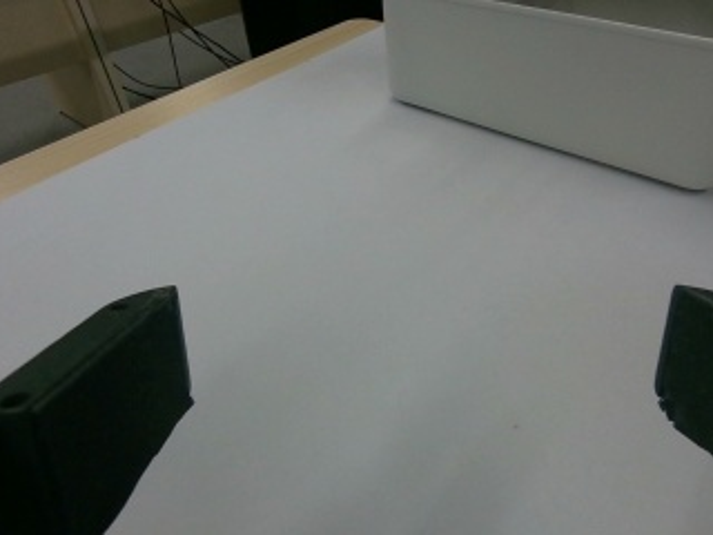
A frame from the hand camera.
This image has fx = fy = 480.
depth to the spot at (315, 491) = 0.184 m
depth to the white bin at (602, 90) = 0.302 m
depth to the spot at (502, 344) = 0.230 m
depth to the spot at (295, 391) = 0.216 m
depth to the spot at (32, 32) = 1.366 m
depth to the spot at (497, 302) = 0.251 m
